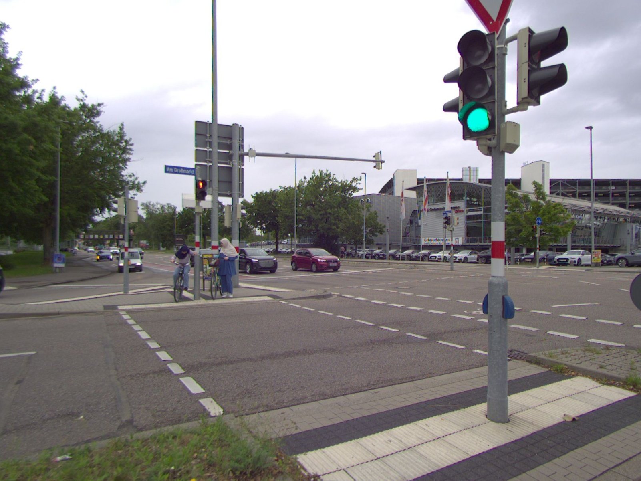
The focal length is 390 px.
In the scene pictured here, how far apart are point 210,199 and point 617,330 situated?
12.0 meters

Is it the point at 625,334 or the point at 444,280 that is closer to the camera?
the point at 625,334

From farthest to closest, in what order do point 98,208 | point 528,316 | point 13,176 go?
point 98,208 > point 13,176 > point 528,316

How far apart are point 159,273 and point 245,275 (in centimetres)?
679

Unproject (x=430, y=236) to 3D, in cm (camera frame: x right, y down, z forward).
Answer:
(1769, -61, 6277)

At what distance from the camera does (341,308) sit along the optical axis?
29.7 feet

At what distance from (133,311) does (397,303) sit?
20.0ft

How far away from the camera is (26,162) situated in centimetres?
2082

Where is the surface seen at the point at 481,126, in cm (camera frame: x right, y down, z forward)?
(132, -90, 322)

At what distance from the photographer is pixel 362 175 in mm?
48663

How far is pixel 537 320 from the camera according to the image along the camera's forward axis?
7804 mm

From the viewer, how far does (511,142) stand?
3317 millimetres

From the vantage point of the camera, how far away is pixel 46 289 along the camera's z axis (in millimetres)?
14205

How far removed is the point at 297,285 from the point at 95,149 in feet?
81.9

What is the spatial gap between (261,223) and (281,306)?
63.0m

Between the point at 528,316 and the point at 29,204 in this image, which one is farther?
the point at 29,204

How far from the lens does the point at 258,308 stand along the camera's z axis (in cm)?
908

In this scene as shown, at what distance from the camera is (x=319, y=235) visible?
60081 mm

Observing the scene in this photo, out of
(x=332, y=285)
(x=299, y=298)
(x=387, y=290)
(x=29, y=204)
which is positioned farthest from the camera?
(x=29, y=204)

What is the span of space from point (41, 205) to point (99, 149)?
6.81m

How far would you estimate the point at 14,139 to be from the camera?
1967 cm

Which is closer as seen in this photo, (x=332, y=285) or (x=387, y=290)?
(x=387, y=290)

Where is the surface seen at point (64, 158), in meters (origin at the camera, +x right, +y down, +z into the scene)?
(-20.33, -6.27, 31.84)
